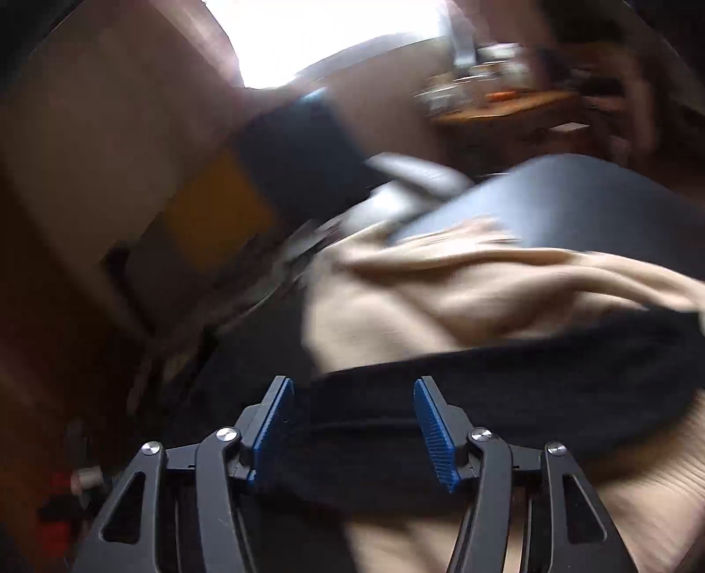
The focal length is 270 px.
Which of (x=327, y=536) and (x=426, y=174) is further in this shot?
(x=426, y=174)

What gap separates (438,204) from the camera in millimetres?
522

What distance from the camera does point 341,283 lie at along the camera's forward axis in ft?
1.132

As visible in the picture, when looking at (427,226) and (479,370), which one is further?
(427,226)

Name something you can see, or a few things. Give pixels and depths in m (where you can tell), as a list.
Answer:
- black garment [506,366]
- tan garment [440,290]: 0.239 m

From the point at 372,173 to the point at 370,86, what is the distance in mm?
520

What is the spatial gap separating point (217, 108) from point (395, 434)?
1.087m

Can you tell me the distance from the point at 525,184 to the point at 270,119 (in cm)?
85.0

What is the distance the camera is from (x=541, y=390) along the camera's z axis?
147 mm

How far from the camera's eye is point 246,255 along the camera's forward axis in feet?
2.720

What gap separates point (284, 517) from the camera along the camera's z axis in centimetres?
18.8

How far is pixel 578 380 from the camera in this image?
13.3 centimetres

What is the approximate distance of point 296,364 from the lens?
1.042 ft

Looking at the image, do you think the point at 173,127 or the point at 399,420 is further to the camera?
the point at 173,127

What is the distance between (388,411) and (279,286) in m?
0.548

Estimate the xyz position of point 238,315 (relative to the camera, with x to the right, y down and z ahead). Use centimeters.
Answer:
(-33.2, 1.7, 75.6)

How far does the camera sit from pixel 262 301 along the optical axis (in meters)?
0.710

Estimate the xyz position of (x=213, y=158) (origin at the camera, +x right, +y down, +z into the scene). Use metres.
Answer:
(-0.516, -0.565, 0.810)
